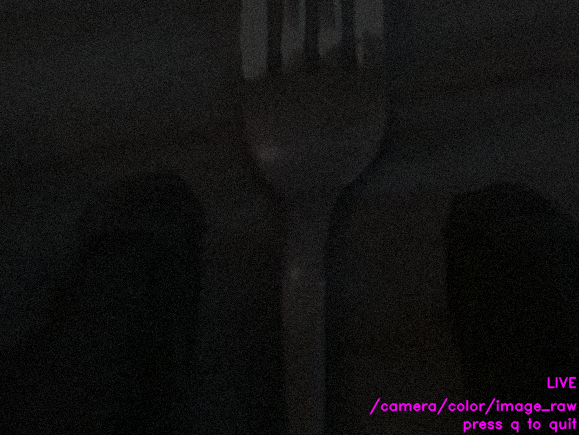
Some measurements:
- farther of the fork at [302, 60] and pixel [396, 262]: fork at [302, 60]
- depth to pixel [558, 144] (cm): 11
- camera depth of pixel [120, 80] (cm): 13
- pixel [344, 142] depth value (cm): 11
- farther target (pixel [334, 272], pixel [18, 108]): pixel [18, 108]
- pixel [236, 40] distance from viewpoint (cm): 13
